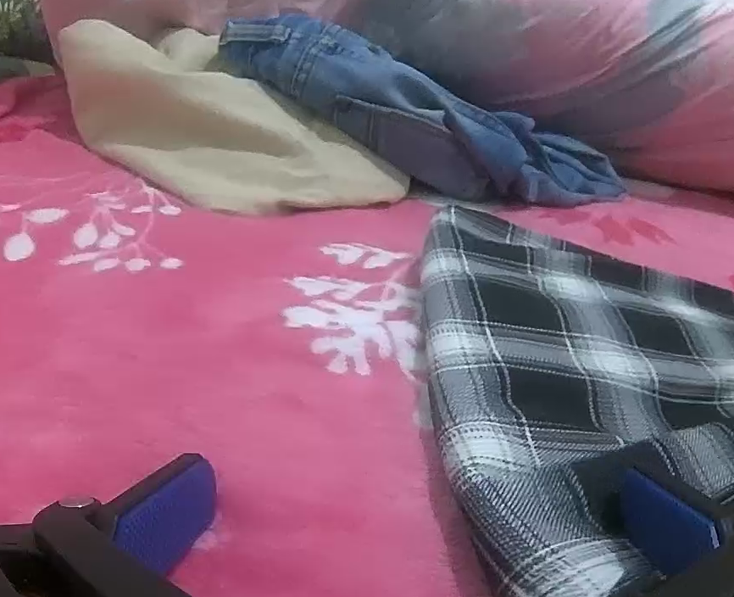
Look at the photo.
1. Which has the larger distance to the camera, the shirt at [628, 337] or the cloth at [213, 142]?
The cloth
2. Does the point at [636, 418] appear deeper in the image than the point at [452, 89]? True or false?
False
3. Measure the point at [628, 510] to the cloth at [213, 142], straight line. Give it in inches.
About 13.7 inches
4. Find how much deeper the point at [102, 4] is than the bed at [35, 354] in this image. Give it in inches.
About 11.2 inches
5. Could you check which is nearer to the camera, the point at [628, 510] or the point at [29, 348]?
The point at [628, 510]
